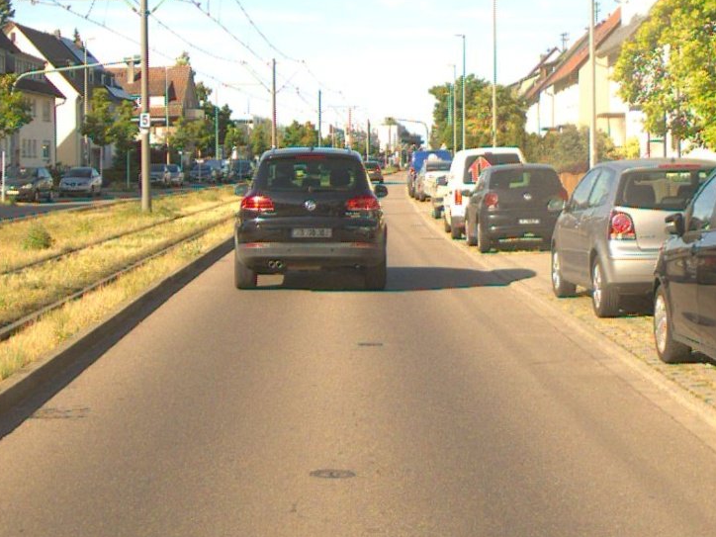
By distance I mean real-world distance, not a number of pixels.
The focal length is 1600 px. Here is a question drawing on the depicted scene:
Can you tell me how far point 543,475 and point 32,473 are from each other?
2.51m

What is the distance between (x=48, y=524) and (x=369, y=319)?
873 cm

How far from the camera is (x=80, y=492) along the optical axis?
24.6 feet

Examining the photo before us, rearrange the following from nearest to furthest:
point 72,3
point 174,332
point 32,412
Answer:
point 32,412, point 174,332, point 72,3

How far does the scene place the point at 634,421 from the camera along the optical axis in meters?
9.51

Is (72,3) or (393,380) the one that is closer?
(393,380)

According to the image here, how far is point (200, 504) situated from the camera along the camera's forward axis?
284 inches

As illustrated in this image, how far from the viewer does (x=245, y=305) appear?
55.7 ft

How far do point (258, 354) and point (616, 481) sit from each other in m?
5.31

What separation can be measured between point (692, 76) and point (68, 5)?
20461 millimetres

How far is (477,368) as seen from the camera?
462 inches

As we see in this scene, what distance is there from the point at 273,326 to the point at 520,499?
7.58 meters

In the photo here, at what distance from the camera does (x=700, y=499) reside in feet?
24.3

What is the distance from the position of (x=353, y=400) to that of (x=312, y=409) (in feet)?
1.67

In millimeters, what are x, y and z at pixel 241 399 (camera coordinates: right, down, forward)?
(-739, 790, 10269)

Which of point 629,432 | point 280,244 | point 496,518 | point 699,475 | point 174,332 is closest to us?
point 496,518

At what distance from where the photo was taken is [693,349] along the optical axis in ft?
39.1

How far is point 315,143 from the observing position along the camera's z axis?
18.8 m

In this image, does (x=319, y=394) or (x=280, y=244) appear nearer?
(x=319, y=394)

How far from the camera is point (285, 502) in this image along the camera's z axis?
23.8ft

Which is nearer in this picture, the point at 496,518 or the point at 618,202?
the point at 496,518

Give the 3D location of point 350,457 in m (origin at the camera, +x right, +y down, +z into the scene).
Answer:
(-0.04, 0.93, 8.38)

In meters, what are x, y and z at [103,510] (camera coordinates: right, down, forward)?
(-1.12, 1.02, 7.16)
